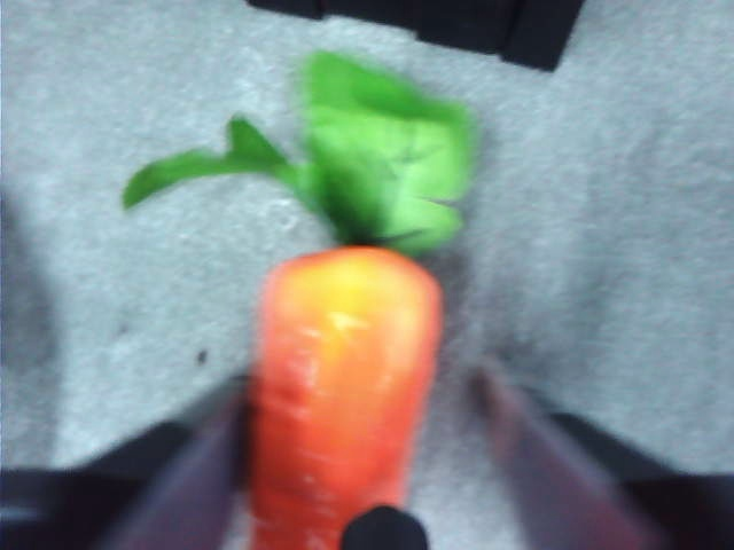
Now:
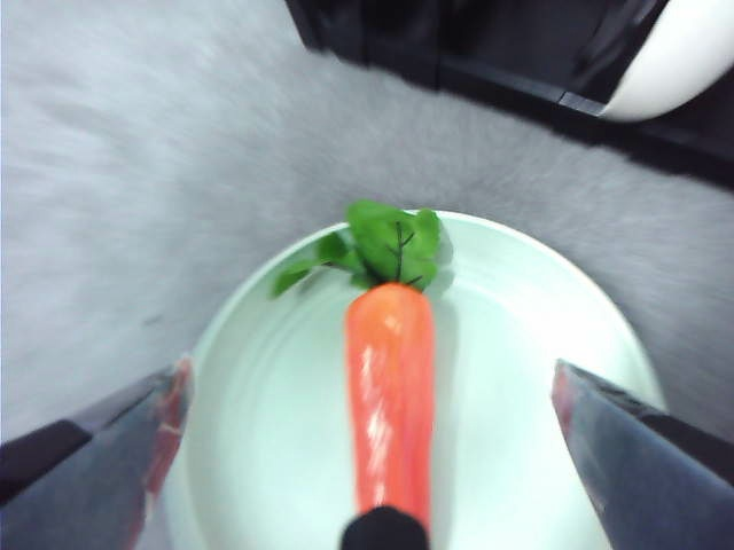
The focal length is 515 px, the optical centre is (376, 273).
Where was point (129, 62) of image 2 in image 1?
out of view
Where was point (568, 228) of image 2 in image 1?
out of view
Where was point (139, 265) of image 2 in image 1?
out of view
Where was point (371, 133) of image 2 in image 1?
out of view
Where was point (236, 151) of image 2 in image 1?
out of view
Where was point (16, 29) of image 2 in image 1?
out of view
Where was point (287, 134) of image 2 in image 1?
out of view
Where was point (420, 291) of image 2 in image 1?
moved
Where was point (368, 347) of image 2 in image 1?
moved
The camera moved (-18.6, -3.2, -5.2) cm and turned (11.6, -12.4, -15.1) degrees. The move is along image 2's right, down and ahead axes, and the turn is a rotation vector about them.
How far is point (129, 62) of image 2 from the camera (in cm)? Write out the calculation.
Same point in image 1: out of view, so can't triangulate
Estimated depth ≈ 37.3 cm
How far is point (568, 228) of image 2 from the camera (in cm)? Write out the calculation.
Same point in image 1: out of view, so can't triangulate
Estimated depth ≈ 25.5 cm
